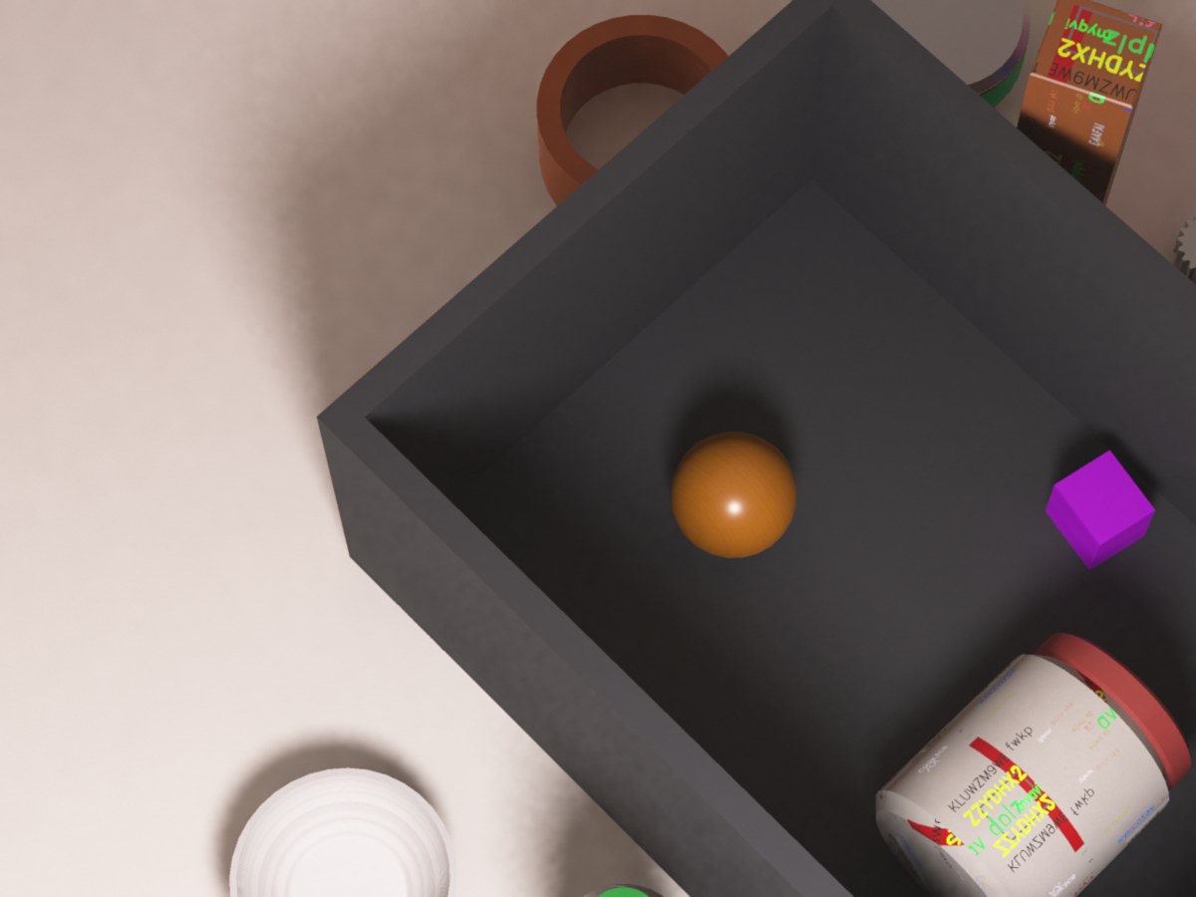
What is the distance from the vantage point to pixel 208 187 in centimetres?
155.5

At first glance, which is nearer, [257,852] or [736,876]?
[736,876]

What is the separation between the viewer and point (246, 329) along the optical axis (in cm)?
152.8

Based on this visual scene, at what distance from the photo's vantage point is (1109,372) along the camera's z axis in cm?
143.9

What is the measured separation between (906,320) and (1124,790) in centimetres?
27.1

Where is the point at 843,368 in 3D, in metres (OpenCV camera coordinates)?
(0.114, -0.037, 1.515)

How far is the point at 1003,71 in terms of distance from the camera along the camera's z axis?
1.54 metres

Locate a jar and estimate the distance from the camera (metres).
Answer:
[1036, 778], 1.349 metres

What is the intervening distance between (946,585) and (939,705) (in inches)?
2.23

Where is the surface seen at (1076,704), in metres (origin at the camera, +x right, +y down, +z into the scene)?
(0.200, 0.107, 1.361)

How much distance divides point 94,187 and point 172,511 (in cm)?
17.1

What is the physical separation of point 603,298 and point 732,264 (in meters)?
0.11

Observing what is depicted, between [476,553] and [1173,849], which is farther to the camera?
[1173,849]

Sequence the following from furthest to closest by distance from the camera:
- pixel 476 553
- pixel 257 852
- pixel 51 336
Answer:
pixel 51 336
pixel 257 852
pixel 476 553

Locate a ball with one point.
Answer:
(734, 494)

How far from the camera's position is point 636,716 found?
1280 millimetres

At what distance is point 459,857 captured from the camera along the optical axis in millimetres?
1434

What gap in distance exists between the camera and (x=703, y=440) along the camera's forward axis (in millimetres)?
1462

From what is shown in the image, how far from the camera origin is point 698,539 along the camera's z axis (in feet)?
4.76
